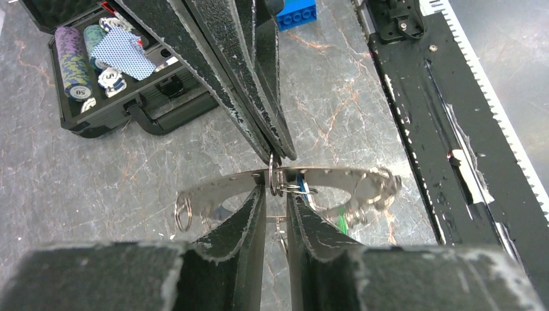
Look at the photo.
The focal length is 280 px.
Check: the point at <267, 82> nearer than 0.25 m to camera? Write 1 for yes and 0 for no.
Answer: 1
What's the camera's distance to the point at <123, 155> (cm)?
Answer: Around 43.6 cm.
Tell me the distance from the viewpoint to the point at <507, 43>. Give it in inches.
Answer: Around 15.4 in.
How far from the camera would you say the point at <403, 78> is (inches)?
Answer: Around 15.8 in.
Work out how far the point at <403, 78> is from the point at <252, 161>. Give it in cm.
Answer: Around 24.7 cm.
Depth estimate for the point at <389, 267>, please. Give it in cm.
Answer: Around 3.2 cm.
